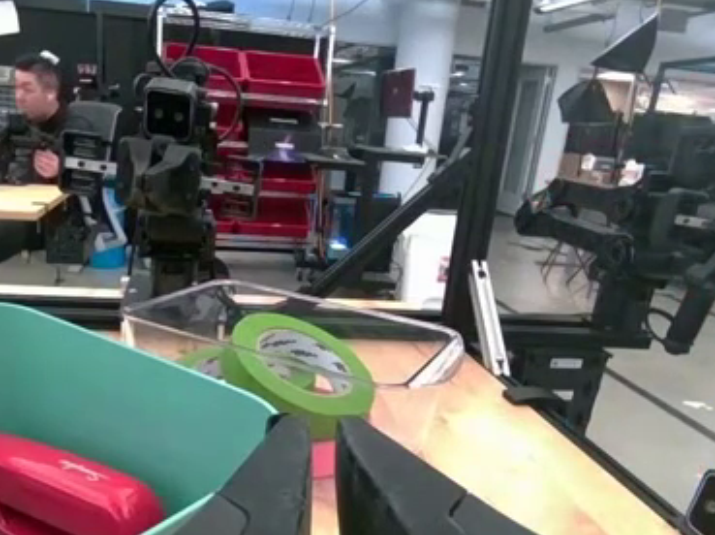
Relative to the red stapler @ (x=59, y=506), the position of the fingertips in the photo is higher.
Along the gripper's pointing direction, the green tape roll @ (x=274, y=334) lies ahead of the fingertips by 15.2 in.
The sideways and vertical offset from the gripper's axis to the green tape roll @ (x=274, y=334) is 0.3 in left and 4.6 in down.
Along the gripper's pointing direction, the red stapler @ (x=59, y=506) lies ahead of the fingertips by 7.1 in.
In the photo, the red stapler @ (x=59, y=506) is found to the left of the gripper.
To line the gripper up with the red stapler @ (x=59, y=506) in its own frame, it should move 4.8 in left and 5.5 in down.
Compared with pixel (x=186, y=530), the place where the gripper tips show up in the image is higher.
